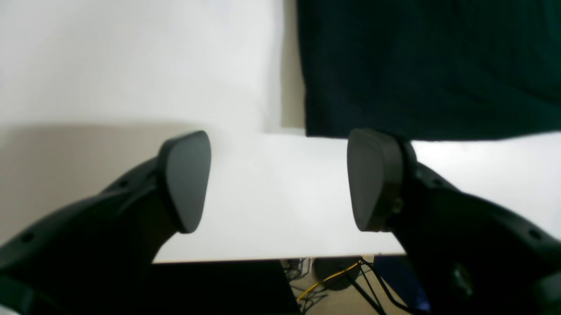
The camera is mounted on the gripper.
Say which is more distant from the camera: the spot at pixel (466,142) or the spot at pixel (415,69).
(A) the spot at pixel (415,69)
(B) the spot at pixel (466,142)
(B)

Is the spot at pixel (221,174) more distant from the camera than 100 mm?
(A) Yes
(B) No
(A)

is the spot at pixel (29,41) behind the spot at pixel (486,116) depth-wise
(A) No
(B) Yes
(A)

Find the distance between the spot at pixel (58,53) and the camera.
(A) 69 mm
(B) 134 mm
(B)

Estimate, in the real 3D scene, the distance from the spot at pixel (98,27) to the spot at pixel (415,69).
(A) 220 mm
(B) 131 mm
(C) 77 mm
(A)

Work out how far the spot at pixel (98,27) is from the camera's viewpoint.
(A) 56 mm
(B) 35 mm
(C) 138 mm
(D) 88 mm
(C)

